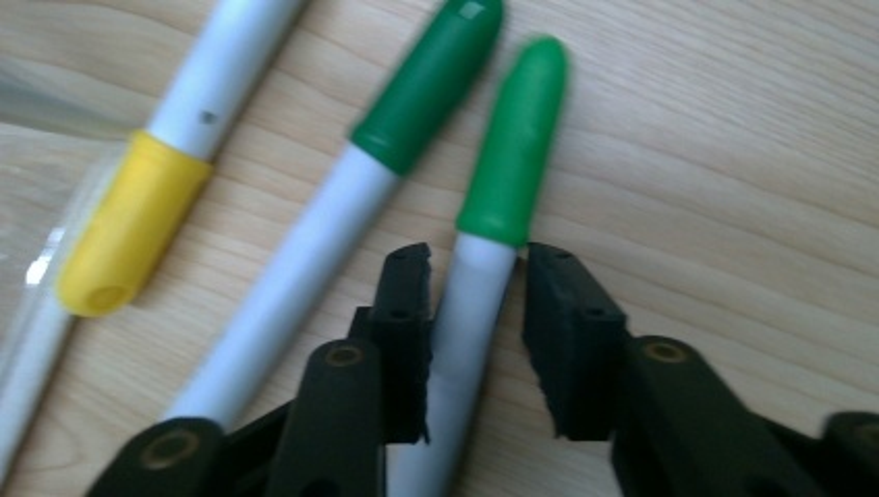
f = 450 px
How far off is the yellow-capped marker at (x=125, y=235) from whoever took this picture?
About 10.6 cm
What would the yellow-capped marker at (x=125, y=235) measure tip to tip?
About 4.6 cm
